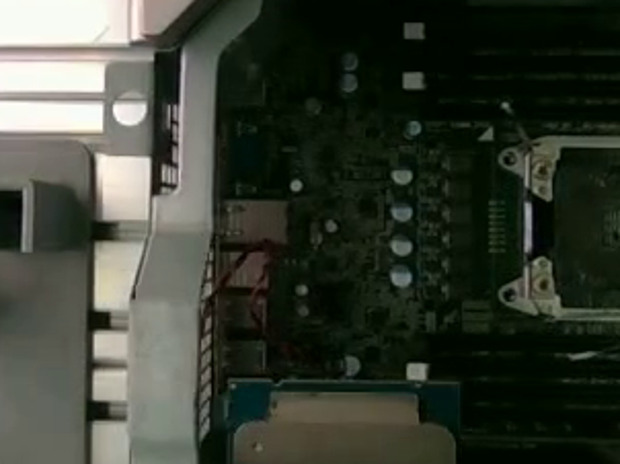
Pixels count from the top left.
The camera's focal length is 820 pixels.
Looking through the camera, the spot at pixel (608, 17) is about 33.2 centimeters away.
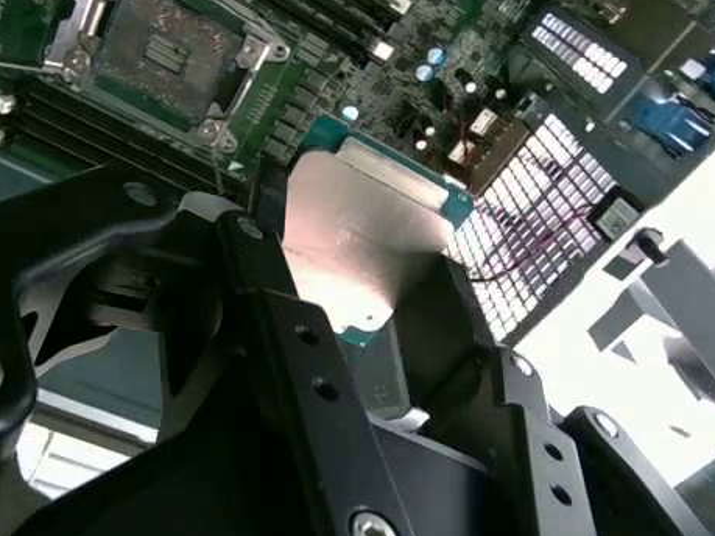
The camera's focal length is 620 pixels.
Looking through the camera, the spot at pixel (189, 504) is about 6.2 centimeters away.
